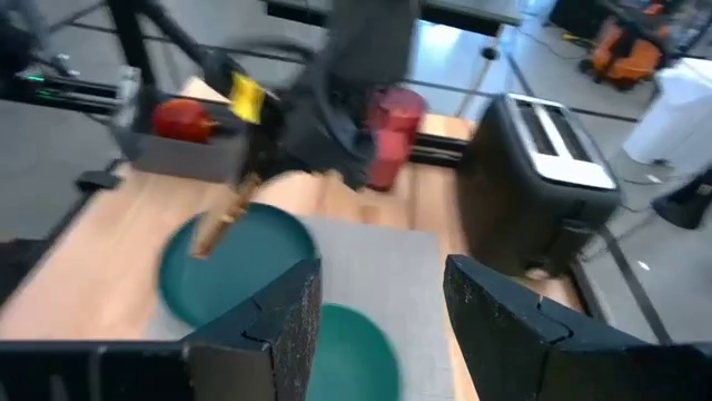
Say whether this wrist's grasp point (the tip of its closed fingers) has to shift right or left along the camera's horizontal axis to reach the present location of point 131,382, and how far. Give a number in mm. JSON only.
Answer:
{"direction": "left", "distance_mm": 33}

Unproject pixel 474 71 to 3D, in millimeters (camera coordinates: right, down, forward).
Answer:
(1036, -1115, 3041)

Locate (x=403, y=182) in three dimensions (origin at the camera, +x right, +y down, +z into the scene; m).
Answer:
(0.092, -0.039, 0.650)

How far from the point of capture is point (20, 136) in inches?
68.98

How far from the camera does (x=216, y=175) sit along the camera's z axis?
0.571m

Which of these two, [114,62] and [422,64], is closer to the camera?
[114,62]

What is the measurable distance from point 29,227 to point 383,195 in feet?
5.143

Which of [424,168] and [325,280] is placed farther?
[424,168]

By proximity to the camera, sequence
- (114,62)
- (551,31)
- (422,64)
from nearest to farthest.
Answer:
(114,62) → (422,64) → (551,31)

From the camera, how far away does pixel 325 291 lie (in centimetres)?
47.7

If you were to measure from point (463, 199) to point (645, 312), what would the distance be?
5.081ft

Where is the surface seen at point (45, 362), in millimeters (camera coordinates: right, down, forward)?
(-30, 16, 35)

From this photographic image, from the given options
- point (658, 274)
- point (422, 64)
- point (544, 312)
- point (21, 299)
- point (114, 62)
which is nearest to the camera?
point (544, 312)

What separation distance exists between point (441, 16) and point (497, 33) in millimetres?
167

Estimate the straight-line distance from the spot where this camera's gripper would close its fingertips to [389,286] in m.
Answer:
0.400

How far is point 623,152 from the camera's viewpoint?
2521 millimetres

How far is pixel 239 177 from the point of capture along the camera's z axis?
1.080 feet

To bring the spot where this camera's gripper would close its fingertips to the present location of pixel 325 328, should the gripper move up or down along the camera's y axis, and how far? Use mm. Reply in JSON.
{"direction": "down", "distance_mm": 117}

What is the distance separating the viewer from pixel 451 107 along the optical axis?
2569mm

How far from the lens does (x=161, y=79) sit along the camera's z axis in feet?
2.104

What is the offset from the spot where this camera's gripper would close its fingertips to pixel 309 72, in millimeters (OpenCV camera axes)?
(-44, -121, 173)

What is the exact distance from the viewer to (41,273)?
43.8cm

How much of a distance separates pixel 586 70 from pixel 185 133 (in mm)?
4018

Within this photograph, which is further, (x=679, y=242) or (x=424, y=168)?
(x=679, y=242)

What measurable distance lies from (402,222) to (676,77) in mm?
2654

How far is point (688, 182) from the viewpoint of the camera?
1992 mm

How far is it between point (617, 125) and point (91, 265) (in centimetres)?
342.4
